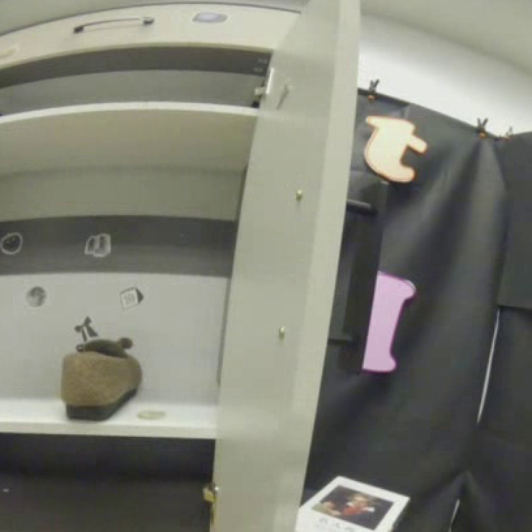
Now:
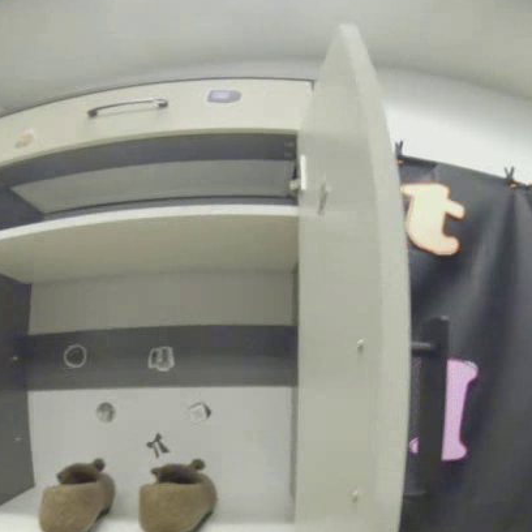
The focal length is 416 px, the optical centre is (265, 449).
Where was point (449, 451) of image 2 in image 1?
[376, 362]
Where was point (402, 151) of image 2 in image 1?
[375, 88]
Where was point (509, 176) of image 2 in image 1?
[480, 126]
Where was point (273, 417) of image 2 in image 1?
[204, 305]
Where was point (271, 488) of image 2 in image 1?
[197, 370]
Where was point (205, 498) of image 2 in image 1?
[129, 374]
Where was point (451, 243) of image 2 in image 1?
[407, 172]
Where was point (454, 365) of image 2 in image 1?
[388, 280]
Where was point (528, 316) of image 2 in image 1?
[474, 248]
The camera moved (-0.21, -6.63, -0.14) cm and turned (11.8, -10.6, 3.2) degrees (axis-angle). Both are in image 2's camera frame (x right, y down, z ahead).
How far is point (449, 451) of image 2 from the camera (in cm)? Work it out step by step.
Match in image 1: (376, 362)
Lens distortion: too large to triangulate
Depth by eye ≈ 101.8 cm
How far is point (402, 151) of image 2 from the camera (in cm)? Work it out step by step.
Match in image 1: (375, 88)
Lens distortion: too large to triangulate
Depth by eye ≈ 91.6 cm
